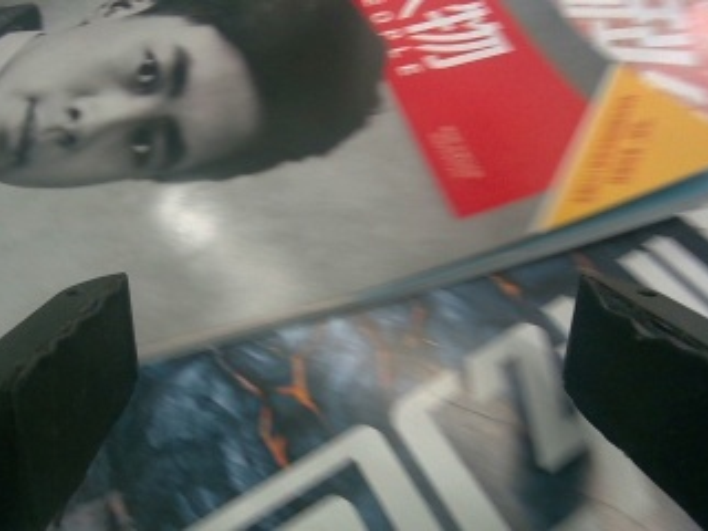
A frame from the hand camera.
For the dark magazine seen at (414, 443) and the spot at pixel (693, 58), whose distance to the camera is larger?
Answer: the spot at pixel (693, 58)
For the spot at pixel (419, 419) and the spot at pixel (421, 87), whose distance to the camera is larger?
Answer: the spot at pixel (421, 87)
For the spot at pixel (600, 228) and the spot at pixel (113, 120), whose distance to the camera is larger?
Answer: the spot at pixel (113, 120)
